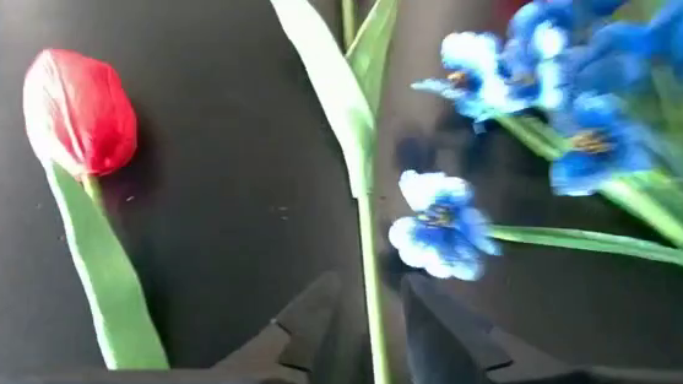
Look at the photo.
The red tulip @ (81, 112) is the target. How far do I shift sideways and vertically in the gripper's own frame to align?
left by 9.4 cm; up by 4.6 cm

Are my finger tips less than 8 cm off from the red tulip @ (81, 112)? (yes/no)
no

